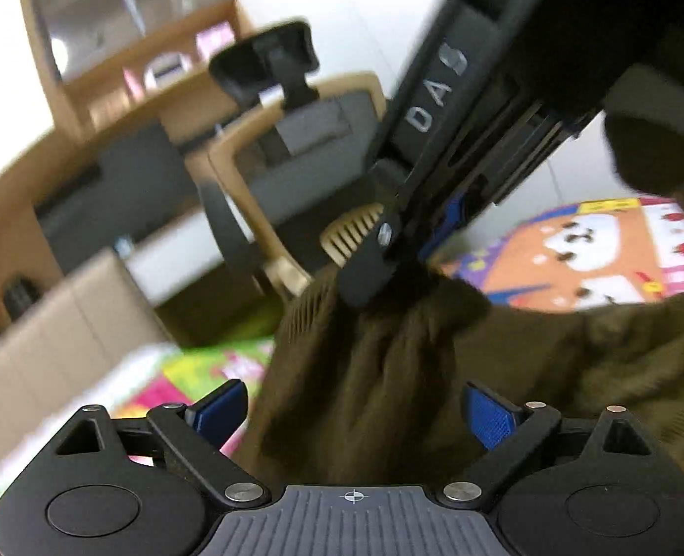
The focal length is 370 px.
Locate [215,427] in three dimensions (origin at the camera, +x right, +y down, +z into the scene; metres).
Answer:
(-0.040, 0.047, 0.105)

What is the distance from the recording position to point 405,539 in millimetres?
46

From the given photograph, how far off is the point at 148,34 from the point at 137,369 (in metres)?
1.337

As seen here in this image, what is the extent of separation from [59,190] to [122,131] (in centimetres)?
37.0

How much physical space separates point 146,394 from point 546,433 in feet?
2.193

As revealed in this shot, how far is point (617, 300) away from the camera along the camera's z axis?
0.227 metres

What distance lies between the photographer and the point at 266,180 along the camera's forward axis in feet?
2.625

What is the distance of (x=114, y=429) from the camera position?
74mm

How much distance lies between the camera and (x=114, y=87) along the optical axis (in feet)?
4.111

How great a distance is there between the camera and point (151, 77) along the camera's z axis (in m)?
1.279

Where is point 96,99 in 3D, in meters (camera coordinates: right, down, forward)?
(-1.091, -0.796, 1.229)

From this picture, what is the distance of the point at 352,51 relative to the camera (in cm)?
92.5

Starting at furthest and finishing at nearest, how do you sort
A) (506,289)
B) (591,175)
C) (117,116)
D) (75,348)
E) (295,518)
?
1. (117,116)
2. (75,348)
3. (591,175)
4. (506,289)
5. (295,518)

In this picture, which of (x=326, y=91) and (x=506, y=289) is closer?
(x=506, y=289)

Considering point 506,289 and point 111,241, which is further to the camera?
point 111,241

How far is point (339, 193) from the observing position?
34.80 inches

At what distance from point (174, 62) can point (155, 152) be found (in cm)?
44.3

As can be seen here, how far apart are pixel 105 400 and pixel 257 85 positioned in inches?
32.83

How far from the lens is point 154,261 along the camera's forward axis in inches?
41.24

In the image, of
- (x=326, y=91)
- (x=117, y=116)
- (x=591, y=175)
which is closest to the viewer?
(x=591, y=175)

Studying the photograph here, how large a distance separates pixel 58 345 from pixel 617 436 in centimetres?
125.8

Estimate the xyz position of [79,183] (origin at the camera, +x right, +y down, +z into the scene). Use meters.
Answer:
(-1.083, -0.399, 1.205)

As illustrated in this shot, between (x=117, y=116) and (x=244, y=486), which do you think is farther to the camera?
(x=117, y=116)
